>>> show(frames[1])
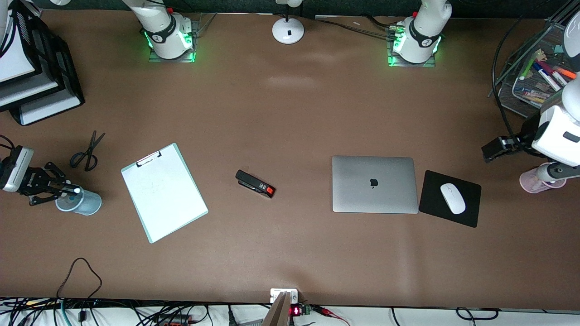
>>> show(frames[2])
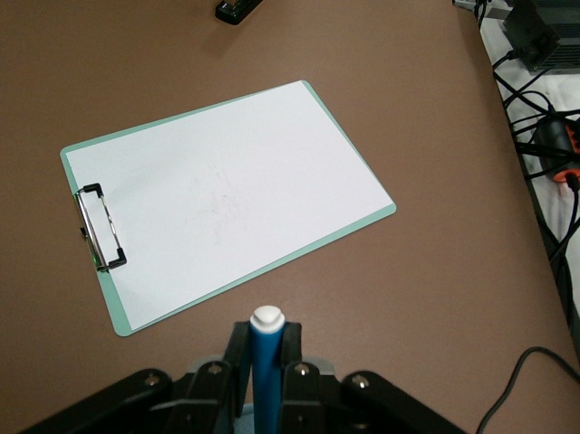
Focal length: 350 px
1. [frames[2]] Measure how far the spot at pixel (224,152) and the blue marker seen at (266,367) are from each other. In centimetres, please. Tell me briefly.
Approximately 29.7 cm.
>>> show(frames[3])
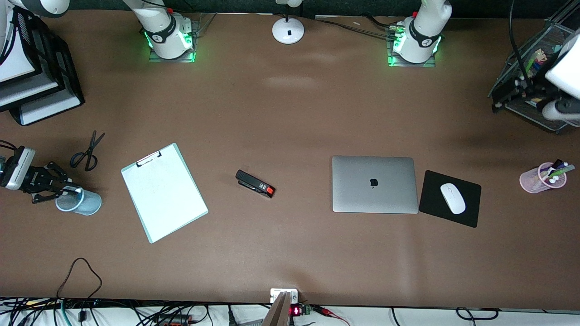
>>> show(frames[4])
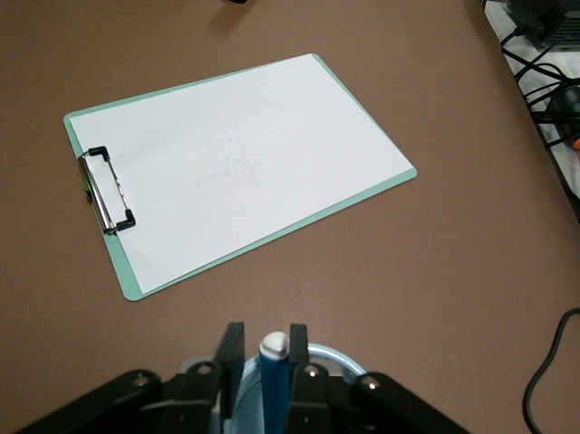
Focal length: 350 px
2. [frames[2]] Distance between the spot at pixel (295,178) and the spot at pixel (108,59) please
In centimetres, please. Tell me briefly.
Best guess: 29.5 cm.
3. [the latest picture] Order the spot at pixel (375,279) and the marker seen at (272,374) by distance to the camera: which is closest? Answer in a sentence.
I'd say the marker seen at (272,374).
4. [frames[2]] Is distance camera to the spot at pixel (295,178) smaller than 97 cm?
Yes
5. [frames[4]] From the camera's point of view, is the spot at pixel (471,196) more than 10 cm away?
Yes
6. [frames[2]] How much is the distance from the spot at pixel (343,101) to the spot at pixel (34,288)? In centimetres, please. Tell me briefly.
About 40.2 cm.
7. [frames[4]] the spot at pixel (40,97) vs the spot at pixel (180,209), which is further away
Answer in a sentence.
The spot at pixel (40,97) is deeper.
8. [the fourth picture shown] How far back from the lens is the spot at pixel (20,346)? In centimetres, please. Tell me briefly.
25.0 cm.
